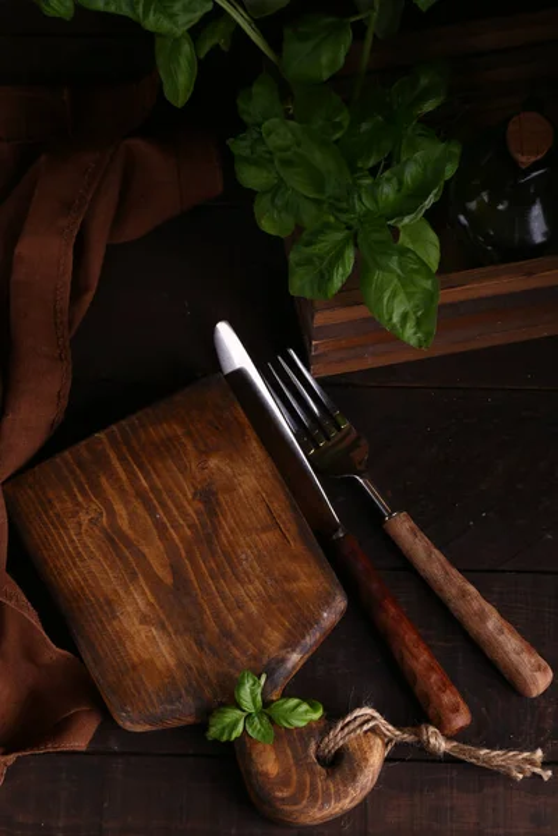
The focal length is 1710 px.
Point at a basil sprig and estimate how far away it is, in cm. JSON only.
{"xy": [258, 712], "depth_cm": 79.9}
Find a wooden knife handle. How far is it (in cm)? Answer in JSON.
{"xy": [405, 641], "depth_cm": 82.5}
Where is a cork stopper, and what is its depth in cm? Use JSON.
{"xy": [529, 137], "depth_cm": 73.4}
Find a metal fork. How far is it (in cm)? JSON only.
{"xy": [402, 530], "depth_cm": 83.8}
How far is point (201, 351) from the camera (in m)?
0.866
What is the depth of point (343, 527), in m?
0.845
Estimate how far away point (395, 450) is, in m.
0.862
